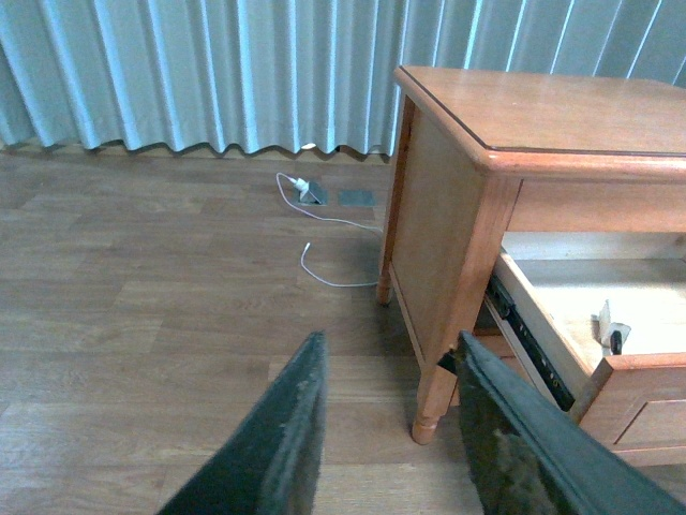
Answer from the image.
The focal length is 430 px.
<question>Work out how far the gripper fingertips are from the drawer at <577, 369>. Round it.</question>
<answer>12 inches</answer>
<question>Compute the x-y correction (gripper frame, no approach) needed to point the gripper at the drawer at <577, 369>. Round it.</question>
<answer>right by 7 inches / down by 7 inches</answer>
